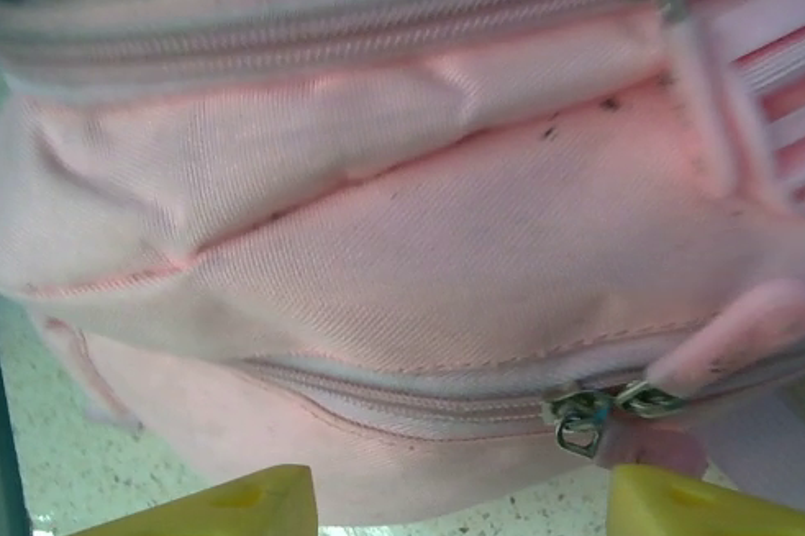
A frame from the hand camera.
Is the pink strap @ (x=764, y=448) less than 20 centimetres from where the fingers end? yes
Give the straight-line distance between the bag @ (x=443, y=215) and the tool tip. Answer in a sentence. Right now, the bag @ (x=443, y=215) is 4.6 centimetres from the gripper tips.
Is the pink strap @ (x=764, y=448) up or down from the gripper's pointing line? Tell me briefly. Go down.
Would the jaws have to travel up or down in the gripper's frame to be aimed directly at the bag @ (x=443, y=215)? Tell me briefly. Move up.
